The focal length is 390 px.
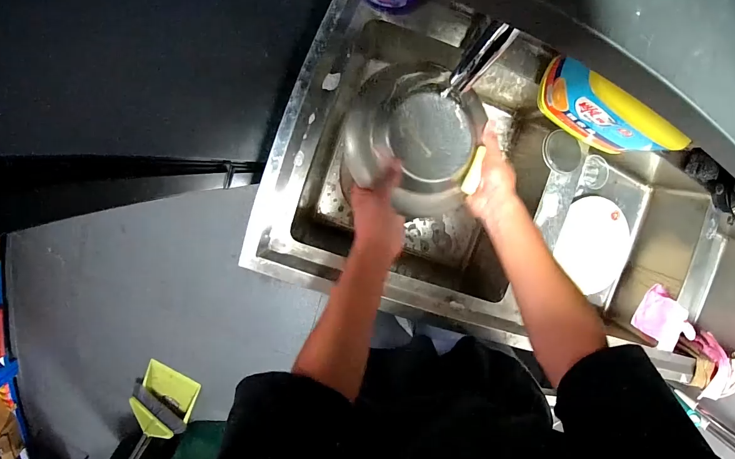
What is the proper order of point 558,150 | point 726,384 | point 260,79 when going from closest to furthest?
point 260,79 → point 558,150 → point 726,384

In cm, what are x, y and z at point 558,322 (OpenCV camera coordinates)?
(22.4, 11.0, 40.6)

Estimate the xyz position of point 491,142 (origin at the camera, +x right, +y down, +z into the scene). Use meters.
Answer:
(0.180, -0.130, 0.535)

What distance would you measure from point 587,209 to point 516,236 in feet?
1.901

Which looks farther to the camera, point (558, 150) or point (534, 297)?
point (558, 150)

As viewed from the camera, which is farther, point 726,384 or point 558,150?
point 726,384

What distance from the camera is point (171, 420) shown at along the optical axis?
1.337m

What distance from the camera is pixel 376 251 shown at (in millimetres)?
480

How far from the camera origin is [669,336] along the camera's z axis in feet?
2.278

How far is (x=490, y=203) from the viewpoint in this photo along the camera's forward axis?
503 mm

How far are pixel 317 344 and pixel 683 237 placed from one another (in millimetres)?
903

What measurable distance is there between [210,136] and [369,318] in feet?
1.149

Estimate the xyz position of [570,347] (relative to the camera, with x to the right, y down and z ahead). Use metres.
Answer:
(0.234, 0.138, 0.389)

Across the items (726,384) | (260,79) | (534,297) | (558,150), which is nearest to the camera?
(534,297)

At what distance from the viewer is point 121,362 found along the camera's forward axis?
1.322m

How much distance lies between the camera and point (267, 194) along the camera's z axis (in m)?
0.631

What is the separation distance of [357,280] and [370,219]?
0.079 meters

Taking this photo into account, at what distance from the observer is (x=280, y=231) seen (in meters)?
0.653

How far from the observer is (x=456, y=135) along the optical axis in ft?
1.674

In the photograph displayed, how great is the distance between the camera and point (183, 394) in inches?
54.97

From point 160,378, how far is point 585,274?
1648mm

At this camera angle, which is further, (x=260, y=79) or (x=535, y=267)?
(x=260, y=79)

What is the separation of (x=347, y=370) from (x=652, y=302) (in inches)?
30.77
